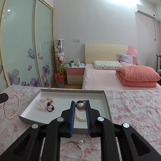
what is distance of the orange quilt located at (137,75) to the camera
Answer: Approx. 977 millimetres.
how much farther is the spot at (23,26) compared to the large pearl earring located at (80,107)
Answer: Approx. 814 millimetres.
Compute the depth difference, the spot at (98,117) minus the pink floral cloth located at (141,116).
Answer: Approx. -165 millimetres.
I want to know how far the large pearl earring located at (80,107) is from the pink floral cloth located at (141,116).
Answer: Approx. 289 millimetres.
